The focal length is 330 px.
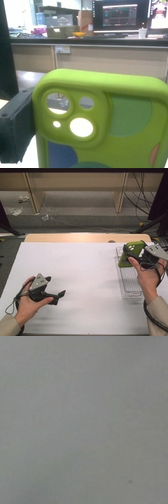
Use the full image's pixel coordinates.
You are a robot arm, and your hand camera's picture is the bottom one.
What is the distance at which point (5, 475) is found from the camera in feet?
0.609

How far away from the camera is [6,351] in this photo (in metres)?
0.253

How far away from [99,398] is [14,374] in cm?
6.4

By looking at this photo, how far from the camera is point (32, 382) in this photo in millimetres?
239

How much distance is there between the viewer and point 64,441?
0.701 ft

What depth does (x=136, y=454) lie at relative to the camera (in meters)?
0.223

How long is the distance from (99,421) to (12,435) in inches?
2.38

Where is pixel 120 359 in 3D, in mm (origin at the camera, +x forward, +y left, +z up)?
(282, -28, 50)

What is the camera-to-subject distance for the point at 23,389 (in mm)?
232

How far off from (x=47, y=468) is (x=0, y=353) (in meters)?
0.106

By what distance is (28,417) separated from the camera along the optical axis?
0.714 ft

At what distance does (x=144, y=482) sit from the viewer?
0.211m

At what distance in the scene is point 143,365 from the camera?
283mm

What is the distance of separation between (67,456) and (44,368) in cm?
7.9

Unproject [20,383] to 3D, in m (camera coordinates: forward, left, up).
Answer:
(0.235, 0.046, 0.026)

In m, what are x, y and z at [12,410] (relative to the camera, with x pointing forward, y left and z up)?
(0.217, 0.047, 0.006)

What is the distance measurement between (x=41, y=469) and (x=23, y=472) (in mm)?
11
